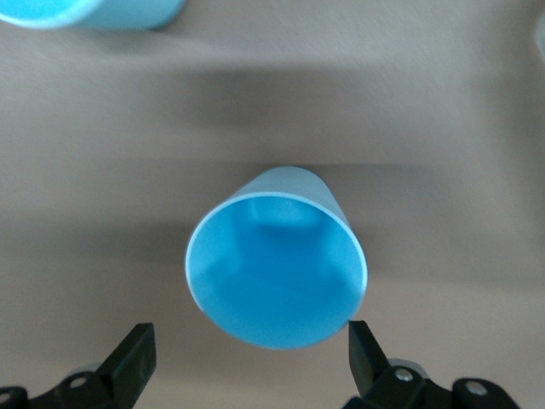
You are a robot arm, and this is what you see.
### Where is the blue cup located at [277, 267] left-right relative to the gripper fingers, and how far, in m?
0.013 metres right

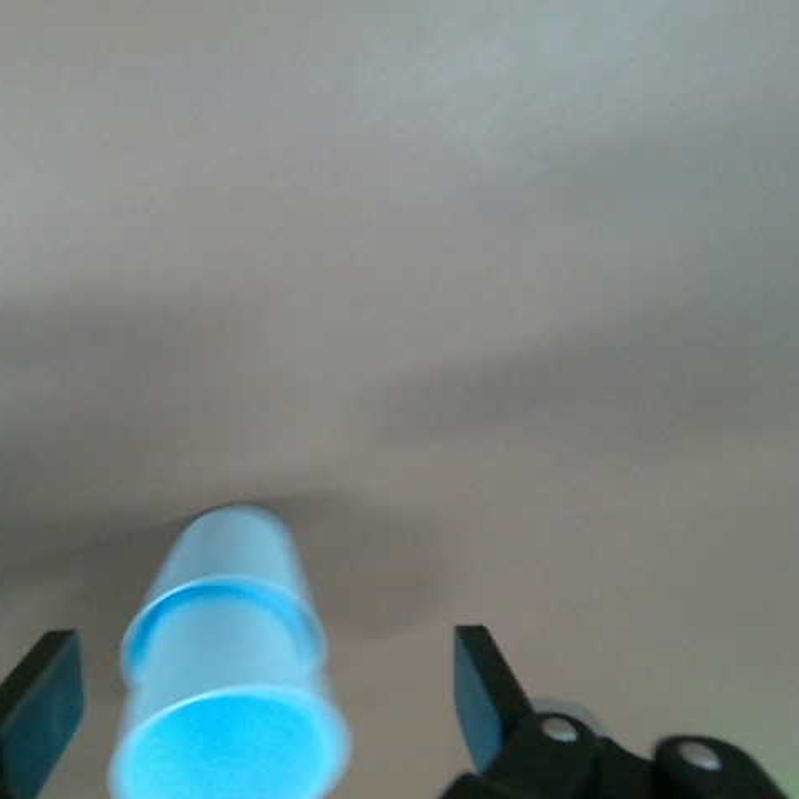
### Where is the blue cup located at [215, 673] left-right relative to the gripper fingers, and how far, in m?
0.019 metres left

